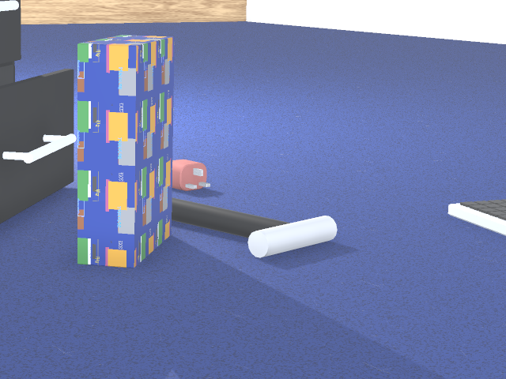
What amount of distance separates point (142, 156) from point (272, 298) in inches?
7.76

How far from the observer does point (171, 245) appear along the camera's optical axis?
1223 mm

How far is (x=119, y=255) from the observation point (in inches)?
44.37

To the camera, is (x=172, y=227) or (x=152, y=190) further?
(x=172, y=227)

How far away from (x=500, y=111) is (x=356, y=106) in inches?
11.50

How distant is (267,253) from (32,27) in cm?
379.8

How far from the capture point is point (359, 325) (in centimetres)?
96.9

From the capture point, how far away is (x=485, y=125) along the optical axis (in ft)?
7.25

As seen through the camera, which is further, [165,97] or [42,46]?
[42,46]

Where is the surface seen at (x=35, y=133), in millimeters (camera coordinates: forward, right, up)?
(1360, -247, 63)

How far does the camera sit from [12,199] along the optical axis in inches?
51.03

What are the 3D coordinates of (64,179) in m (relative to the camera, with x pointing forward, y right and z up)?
(1.474, -0.232, 0.012)

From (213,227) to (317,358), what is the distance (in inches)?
16.33

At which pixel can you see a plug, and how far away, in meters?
(189, 175), 1.507 meters

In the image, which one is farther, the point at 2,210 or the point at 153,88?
the point at 2,210

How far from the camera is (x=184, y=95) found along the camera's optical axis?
100.52 inches

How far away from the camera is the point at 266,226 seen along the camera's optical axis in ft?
4.04

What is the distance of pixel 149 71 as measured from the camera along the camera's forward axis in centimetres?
113.7
